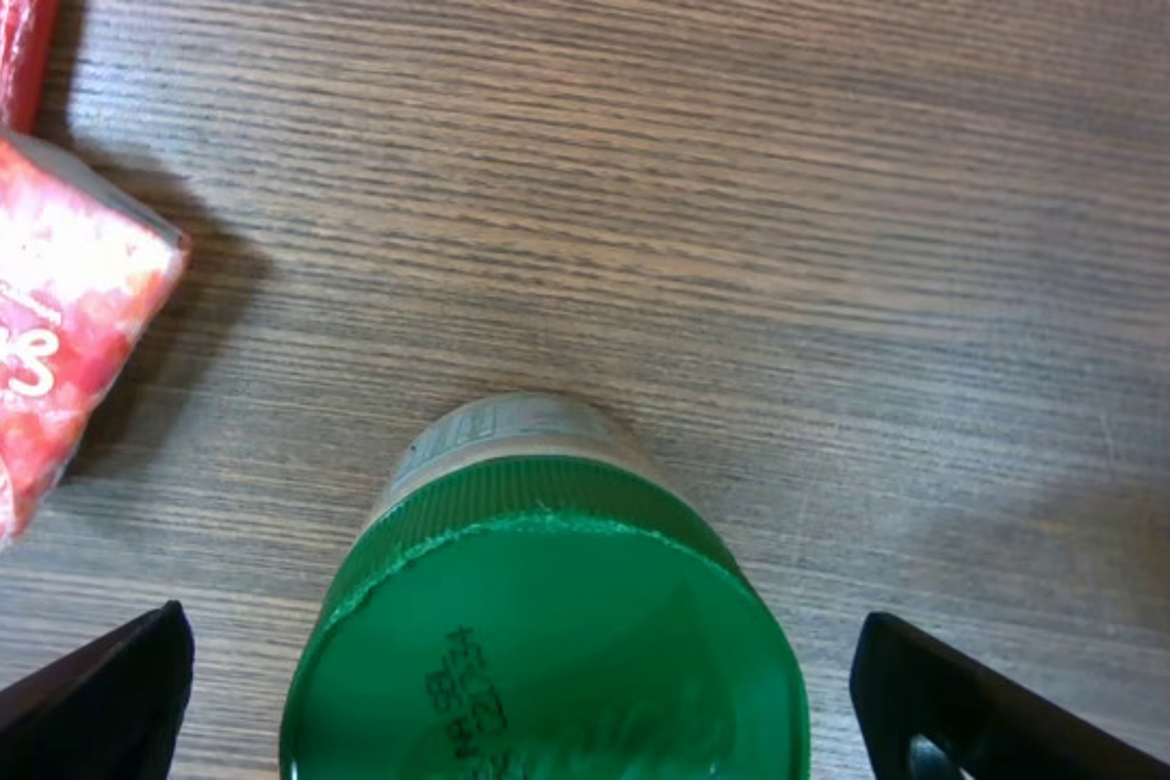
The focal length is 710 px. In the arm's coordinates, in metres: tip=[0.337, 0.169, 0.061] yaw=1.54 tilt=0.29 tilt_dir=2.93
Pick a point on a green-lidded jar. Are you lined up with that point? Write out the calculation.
Green-lidded jar: at (551, 642)
Spot straight below the gripper: (520, 646)
Offset right in the image ≈ 0.003 m
Offset up in the image ≈ 0.008 m
Image right, in the arm's axes = (cos(yaw), sin(yaw)) = (cos(1.54), sin(1.54)) = (0.031, 1.000)
Image up, in the arm's axes = (-sin(yaw), cos(yaw)) = (-1.000, 0.031)
Move = offset right × image right + offset up × image up = 0.003 × (0.031, 1.000) + 0.008 × (-1.000, 0.031) = (-0.008, 0.003) m
Goal = tip + move = (0.337, 0.169) + (-0.008, 0.003) = (0.329, 0.172) m
Distance to move = √((-0.008)² + 0.003²) = 0.009 m
Lined up (within 0.02 m)? 0.009 < 0.02, so yes
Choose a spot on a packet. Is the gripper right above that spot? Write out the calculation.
Packet: at (11, 267)
Spot straight below the gripper: (520, 646)
Offset right in the image ≈ -0.090 m
Offset up in the image ≈ 0.051 m
Image right, in the arm's axes = (cos(yaw), sin(yaw)) = (cos(1.54), sin(1.54)) = (0.031, 1.000)
Image up, in the arm's axes = (-sin(yaw), cos(yaw)) = (-1.000, 0.031)
Move = offset right × image right + offset up × image up = -0.090 × (0.031, 1.000) + 0.051 × (-1.000, 0.031) = (-0.054, -0.088) m
Goal = tip + move = (0.337, 0.169) + (-0.054, -0.088) = (0.283, 0.081) m
Distance to move = √((-0.054)² + (-0.088)²) = 0.103 m
Lined up (within 0.02 m)? 0.103 ≥ 0.02, so no
